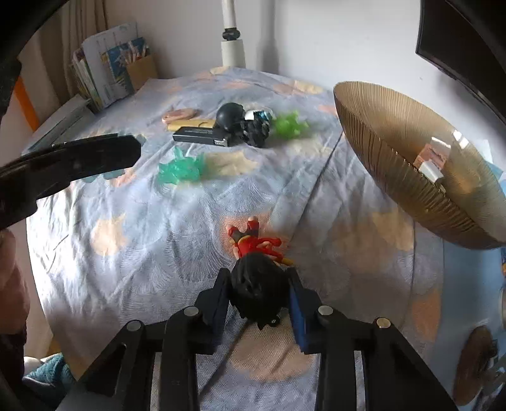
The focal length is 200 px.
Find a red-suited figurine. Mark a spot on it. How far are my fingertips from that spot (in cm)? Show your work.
Where the fingertips would meet: at (256, 277), depth: about 12.9 cm
Red-suited figurine: at (258, 269), depth: about 9.7 cm
Forward = object depth - fingertip depth = 9.7 - 12.9 = -3.2 cm
Right of the fingertips: about 0.1 cm
Down from the fingertips: about -1.3 cm
Distance = sqrt(forward^2 + right^2 + down^2) = sqrt((-3.2)^2 + 0.1^2 + (-1.3)^2) = 3.5 cm
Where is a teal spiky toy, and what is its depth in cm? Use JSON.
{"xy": [180, 169], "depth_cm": 17.6}
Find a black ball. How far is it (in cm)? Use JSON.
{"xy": [231, 115], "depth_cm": 21.0}
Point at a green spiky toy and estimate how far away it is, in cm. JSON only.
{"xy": [288, 126], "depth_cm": 20.5}
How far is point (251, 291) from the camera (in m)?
0.091
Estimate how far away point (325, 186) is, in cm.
17.2
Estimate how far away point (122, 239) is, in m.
0.150
